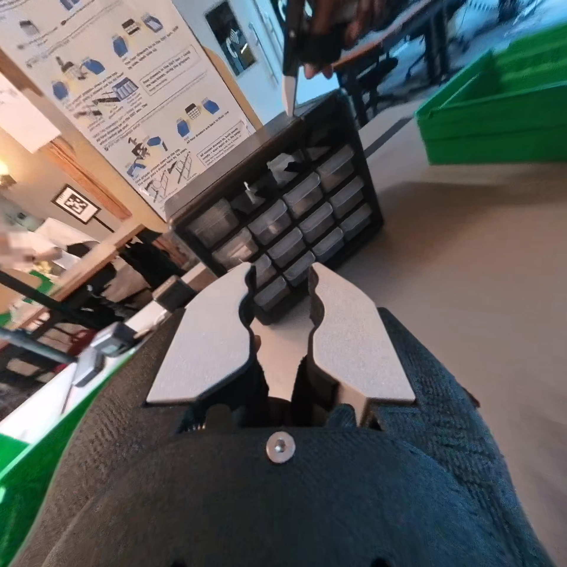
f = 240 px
Farther one, point x=57, y=344 or point x=462, y=259? point x=57, y=344
Farther one, point x=488, y=41 or point x=22, y=216? point x=22, y=216
Farther one, point x=414, y=46 or point x=239, y=294? point x=414, y=46
